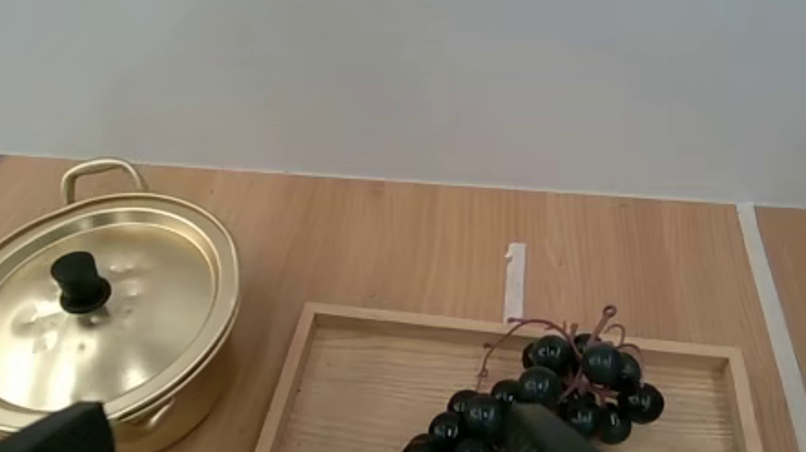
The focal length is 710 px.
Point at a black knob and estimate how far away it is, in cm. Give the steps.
Position in the image: (86, 290)
Opposite edges: (66, 256), (92, 308)
Size in pixels = sqrt((92 - 66)**2 + (308 - 256)**2) = 58 px
True size ~ 3.1 cm
Depth = focal length * true size / size in pixels = 710 * 3.1 / 58 = 37.9 cm
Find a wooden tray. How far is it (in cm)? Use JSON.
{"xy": [367, 378], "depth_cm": 42.2}
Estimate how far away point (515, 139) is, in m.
0.513
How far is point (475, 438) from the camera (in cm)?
33.9
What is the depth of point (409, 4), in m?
0.448
